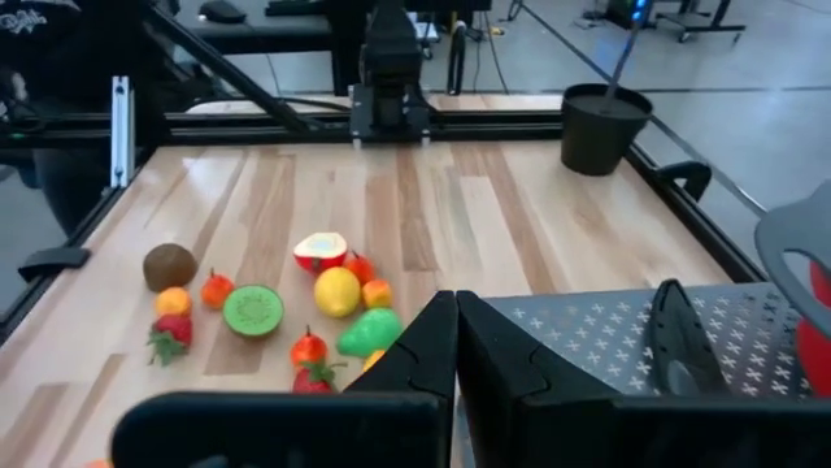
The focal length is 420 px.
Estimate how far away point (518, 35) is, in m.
4.221
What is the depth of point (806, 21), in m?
4.817
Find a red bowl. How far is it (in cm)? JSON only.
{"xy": [812, 342], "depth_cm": 20.3}
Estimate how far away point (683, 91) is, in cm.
321.9
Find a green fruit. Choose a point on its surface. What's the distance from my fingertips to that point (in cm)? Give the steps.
Where the fingertips would meet: at (456, 308), depth: about 10.9 cm
Green fruit: at (377, 329), depth: about 37.2 cm
Forward = object depth - fingertip depth = 37.2 - 10.9 = 26.3 cm
Right of the fingertips: about -4.5 cm
Down from the fingertips: about 6.4 cm
Distance = sqrt(forward^2 + right^2 + down^2) = sqrt(26.3^2 + (-4.5)^2 + 6.4^2) = 27.4 cm
